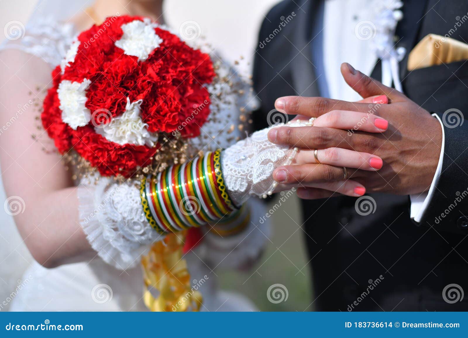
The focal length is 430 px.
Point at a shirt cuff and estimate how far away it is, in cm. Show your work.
Pixel: (427, 197)
Endpoints: (415, 221), (443, 125)
Size in pixels = sqrt((443 - 415)^2 + (221 - 125)^2) = 100 px
Real size ≈ 11.4 cm
Distance = focal length * real size / size in pixels = 430 * 11.4 / 100 = 49.0 cm
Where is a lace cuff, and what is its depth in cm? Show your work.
Pixel: (115, 222)
Endpoints: (95, 184), (137, 264)
Size in pixels = sqrt((137 - 95)^2 + (264 - 184)^2) = 90 px
Real size ≈ 10.5 cm
Distance = focal length * real size / size in pixels = 430 * 10.5 / 90 = 50.2 cm
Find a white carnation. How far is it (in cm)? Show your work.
Pixel: (128, 127)
Endpoints: (94, 127), (156, 134)
Size in pixels = sqrt((156 - 94)^2 + (134 - 127)^2) = 62 px
Real size ≈ 6.9 cm
Distance = focal length * real size / size in pixels = 430 * 6.9 / 62 = 47.9 cm
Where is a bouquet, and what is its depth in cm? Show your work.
Pixel: (134, 121)
Endpoints: (111, 18), (172, 306)
Size in pixels = sqrt((172 - 111)^2 + (306 - 18)^2) = 294 px
Real size ≈ 33.2 cm
Distance = focal length * real size / size in pixels = 430 * 33.2 / 294 = 48.6 cm
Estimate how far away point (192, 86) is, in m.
0.501
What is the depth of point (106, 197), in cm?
49.3
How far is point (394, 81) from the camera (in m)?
0.550
